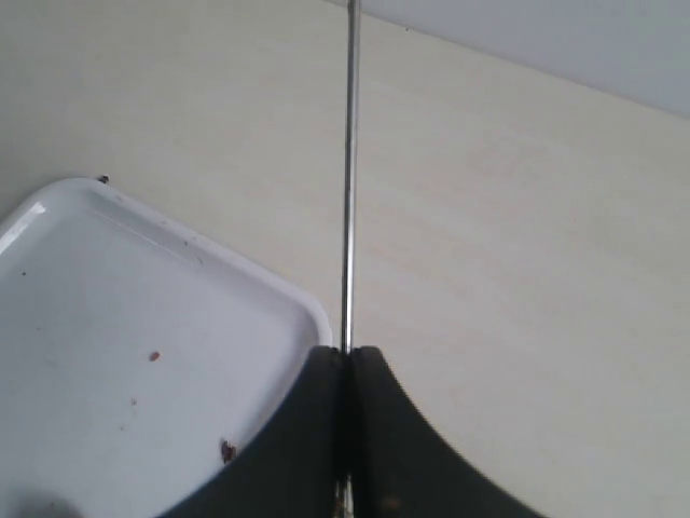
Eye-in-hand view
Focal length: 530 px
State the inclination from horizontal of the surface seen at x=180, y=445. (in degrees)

2 deg

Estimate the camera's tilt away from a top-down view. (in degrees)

28 deg

